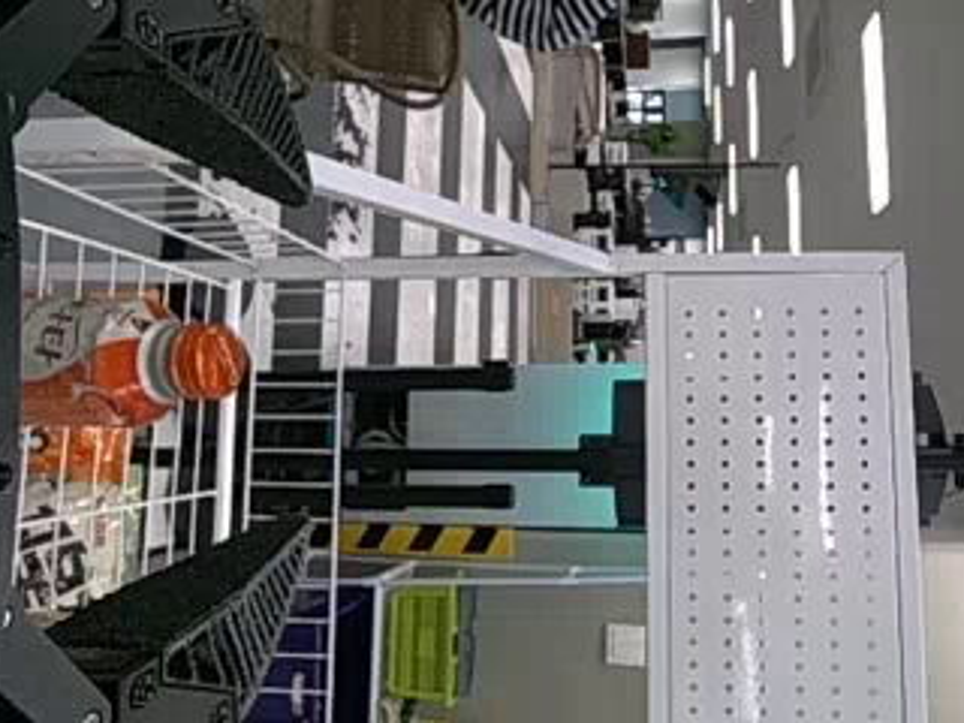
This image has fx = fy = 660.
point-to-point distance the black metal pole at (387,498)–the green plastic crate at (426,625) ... 0.387 metres.
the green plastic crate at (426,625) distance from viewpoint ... 1.801 metres.
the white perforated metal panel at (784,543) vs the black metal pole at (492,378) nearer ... The white perforated metal panel.
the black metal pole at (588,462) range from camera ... 1.384 metres.
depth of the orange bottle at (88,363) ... 0.298 metres.
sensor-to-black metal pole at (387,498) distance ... 1.722 metres.
